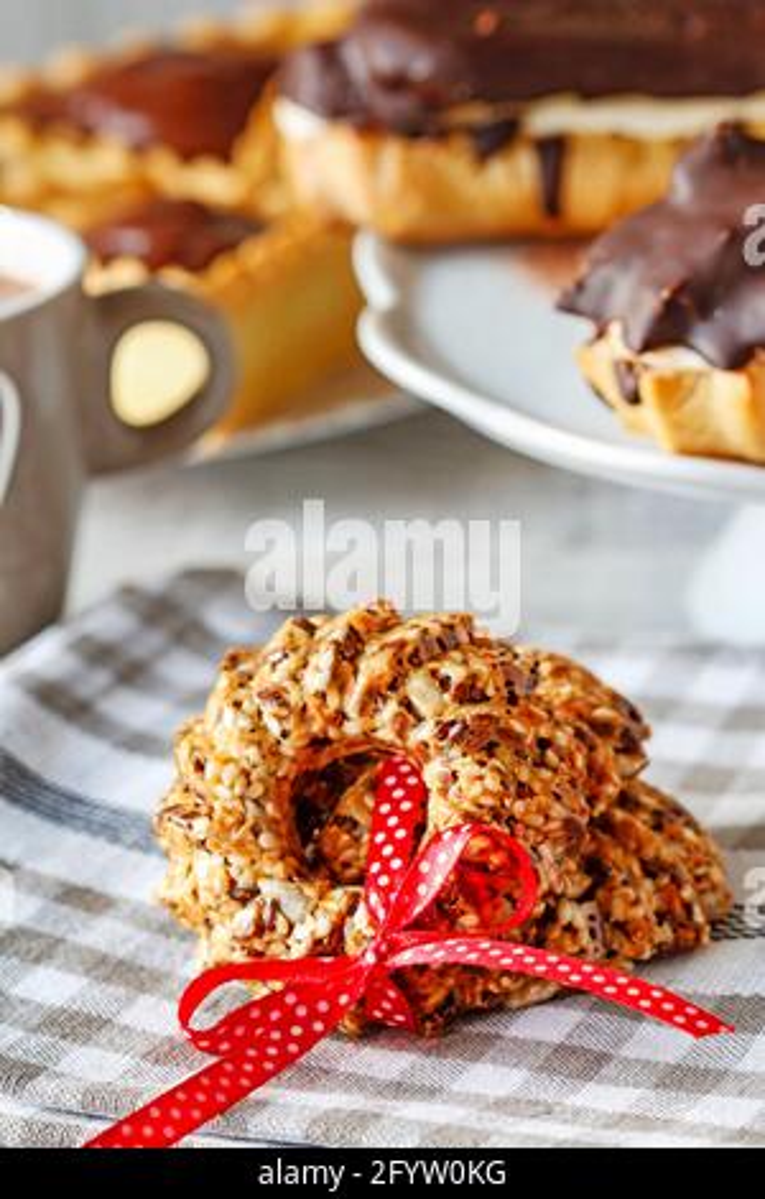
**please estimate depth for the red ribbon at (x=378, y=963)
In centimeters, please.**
approx. 48.2 cm

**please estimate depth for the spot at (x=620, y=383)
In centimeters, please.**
approx. 57.1 cm

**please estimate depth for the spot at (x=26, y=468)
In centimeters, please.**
approx. 60.5 cm

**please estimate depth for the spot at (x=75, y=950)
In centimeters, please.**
approx. 51.3 cm

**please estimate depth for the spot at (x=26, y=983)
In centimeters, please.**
approx. 50.4 cm

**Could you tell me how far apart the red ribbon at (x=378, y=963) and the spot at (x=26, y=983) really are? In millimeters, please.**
approx. 58 mm

